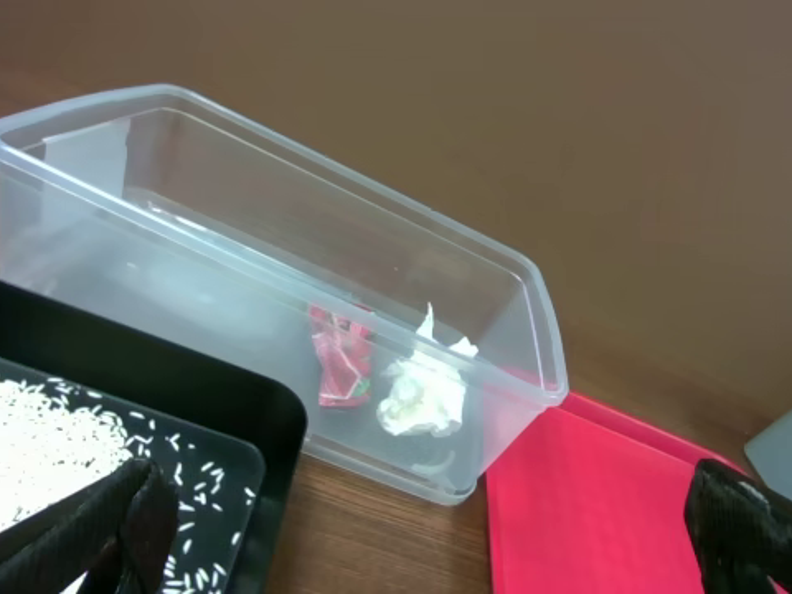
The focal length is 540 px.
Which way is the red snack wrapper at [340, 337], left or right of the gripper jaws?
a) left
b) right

a) left

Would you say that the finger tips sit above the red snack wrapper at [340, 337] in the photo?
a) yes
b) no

b) no

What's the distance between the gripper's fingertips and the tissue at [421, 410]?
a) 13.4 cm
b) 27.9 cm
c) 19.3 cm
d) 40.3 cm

c) 19.3 cm

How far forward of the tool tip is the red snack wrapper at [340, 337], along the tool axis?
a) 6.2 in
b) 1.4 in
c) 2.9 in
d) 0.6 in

a) 6.2 in

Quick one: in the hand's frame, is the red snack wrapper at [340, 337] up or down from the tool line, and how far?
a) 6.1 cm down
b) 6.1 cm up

a) 6.1 cm down

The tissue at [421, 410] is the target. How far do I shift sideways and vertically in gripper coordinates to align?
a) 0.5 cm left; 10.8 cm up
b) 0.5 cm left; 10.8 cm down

b) 0.5 cm left; 10.8 cm down

